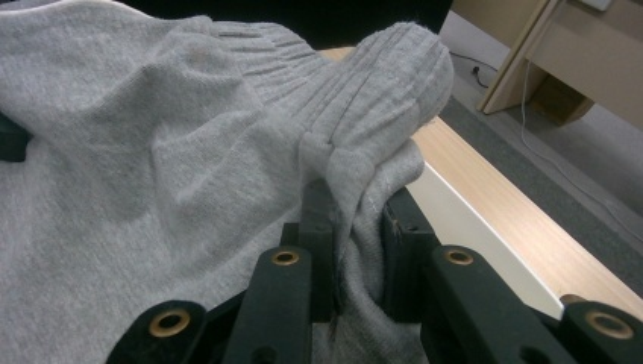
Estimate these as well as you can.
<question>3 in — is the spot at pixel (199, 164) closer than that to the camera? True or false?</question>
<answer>false</answer>
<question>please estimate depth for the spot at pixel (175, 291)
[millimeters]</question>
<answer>Somewhere near 105 mm.</answer>
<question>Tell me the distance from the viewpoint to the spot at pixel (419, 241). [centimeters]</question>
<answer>It's about 7.6 cm away.</answer>
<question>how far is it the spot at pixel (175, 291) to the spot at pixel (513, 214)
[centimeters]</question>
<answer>About 41.8 cm, straight-line.</answer>
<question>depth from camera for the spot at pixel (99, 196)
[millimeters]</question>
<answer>124 mm or so.</answer>
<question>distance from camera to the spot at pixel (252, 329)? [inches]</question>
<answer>The camera is 2.0 in from the spot at pixel (252, 329).</answer>
